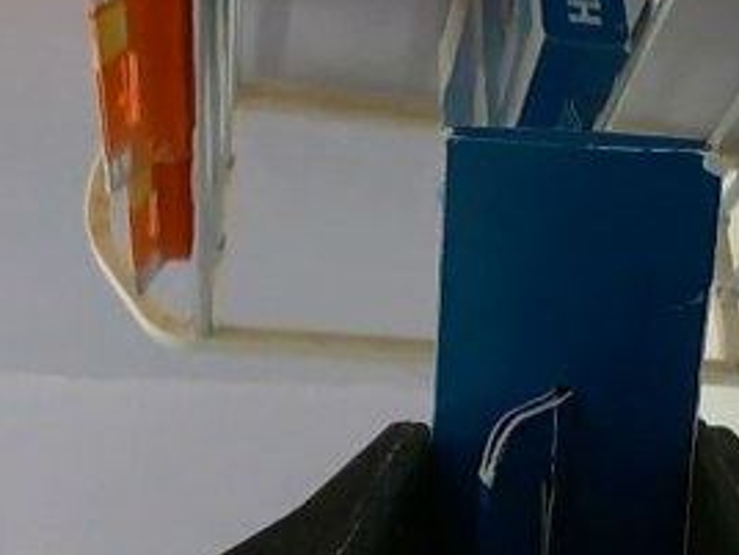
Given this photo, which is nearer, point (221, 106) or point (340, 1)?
point (221, 106)

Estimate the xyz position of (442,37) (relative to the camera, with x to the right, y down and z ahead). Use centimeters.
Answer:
(4.6, -14.8, 67.6)

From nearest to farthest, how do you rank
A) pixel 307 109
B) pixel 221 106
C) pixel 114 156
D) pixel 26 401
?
pixel 114 156 < pixel 221 106 < pixel 307 109 < pixel 26 401

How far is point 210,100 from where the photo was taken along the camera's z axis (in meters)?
0.466

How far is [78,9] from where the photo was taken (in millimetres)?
663

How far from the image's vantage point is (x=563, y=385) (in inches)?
5.09

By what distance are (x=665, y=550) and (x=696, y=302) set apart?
0.105 ft

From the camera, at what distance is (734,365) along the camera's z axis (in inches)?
25.58

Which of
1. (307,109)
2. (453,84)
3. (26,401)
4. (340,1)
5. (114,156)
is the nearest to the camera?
(114,156)

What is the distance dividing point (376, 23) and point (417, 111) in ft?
0.245

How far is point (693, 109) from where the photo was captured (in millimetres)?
714

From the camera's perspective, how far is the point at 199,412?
104.8 centimetres

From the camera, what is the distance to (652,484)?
0.130m

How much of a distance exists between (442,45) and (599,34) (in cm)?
28.0

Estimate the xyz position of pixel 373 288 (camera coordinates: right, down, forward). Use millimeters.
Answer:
(6, 9, 937)

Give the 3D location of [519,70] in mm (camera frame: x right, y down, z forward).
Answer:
(61, -84, 438)

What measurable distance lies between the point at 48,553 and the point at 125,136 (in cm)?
63.7

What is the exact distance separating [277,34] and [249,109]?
0.185 feet

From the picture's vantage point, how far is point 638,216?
0.407ft

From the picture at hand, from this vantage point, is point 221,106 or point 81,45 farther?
point 81,45

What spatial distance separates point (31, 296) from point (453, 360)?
85.4 centimetres

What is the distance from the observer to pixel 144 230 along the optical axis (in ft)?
1.690

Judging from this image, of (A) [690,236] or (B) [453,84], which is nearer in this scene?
(A) [690,236]
